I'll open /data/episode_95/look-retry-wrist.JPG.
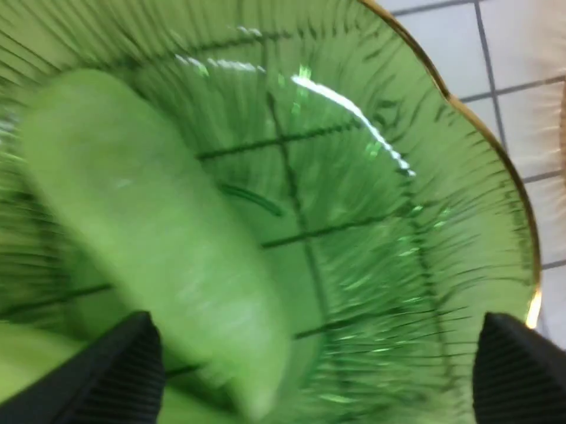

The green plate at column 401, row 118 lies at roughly 7.9 inches from the camera.
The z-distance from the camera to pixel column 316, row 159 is 8.4 inches.
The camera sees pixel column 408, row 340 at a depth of 8.8 inches.
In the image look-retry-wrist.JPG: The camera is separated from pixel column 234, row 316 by 6.7 inches.
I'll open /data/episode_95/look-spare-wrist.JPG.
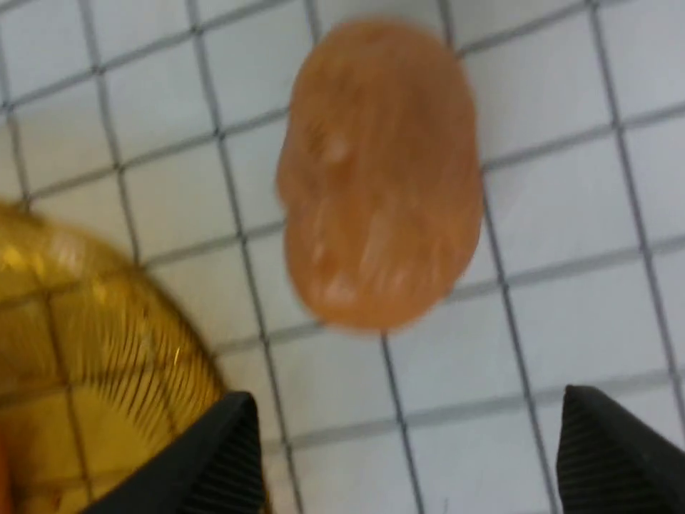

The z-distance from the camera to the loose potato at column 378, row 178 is 7.1 inches.
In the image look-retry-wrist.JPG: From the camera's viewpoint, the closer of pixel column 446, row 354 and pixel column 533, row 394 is pixel column 533, row 394.
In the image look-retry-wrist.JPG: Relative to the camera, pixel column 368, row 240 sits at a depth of 8.6 inches.
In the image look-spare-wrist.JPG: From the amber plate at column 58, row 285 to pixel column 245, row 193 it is 3.5 inches.
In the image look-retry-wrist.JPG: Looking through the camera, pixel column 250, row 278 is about 6.6 inches away.
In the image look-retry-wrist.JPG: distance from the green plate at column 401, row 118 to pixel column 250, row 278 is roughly 3.3 inches
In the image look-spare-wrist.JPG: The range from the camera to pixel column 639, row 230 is 8.3 inches.
